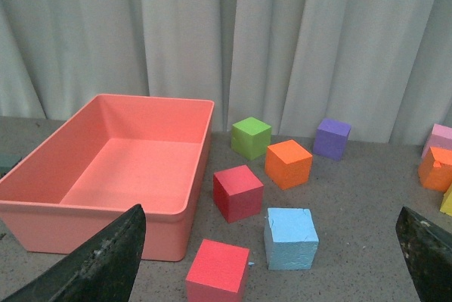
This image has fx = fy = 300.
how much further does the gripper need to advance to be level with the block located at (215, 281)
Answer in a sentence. Only counting the approach direction, the block located at (215, 281) is forward of the fingertip plane by 141 mm.
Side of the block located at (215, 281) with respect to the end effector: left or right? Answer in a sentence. To grasp the block located at (215, 281), the jaws have to slide left.
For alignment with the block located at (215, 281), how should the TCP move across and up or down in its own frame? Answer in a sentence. In the gripper frame, pointing the fingers straight at the block located at (215, 281) calls for a shift of 38 mm left and 211 mm down.
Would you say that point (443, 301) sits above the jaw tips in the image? No.
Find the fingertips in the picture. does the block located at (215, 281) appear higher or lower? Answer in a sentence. In the picture, the block located at (215, 281) appears lower than the fingertips.
